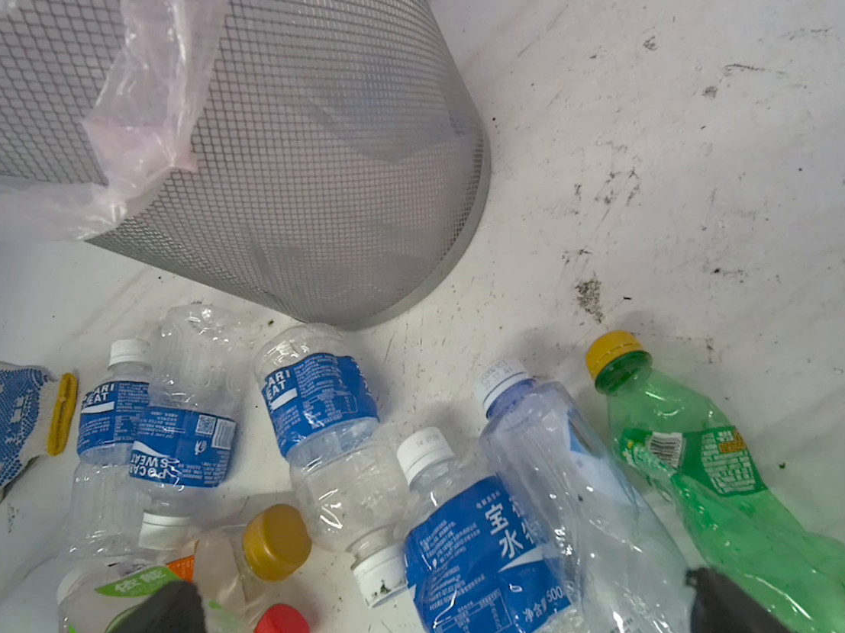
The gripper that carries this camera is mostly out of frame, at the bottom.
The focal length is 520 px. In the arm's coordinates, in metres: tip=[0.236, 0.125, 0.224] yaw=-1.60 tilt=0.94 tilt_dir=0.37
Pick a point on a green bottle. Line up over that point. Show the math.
Green bottle: at (826, 592)
Going straight down, the gripper lands at: (604, 553)
Gap right in the image ≈ 0.075 m
Gap up in the image ≈ -0.009 m
Image right, in the arm's axes = (cos(yaw), sin(yaw)) = (cos(-1.60), sin(-1.60)) = (-0.029, -1.000)
Image up, in the arm's axes = (-sin(yaw), cos(yaw)) = (1.000, -0.029)
Move = gap right * image right + gap up * image up = 0.075 * (-0.029, -1.000) + (-0.009) * (1.000, -0.029) = (-0.011, -0.075) m
Target = tip + move = (0.236, 0.125) + (-0.011, -0.075) = (0.225, 0.050) m
Length of the move = sqrt((-0.011)^2 + (-0.075)^2) = 0.076 m
Lined up before the move (within 0.02 m)? 0.076 >= 0.02, so no
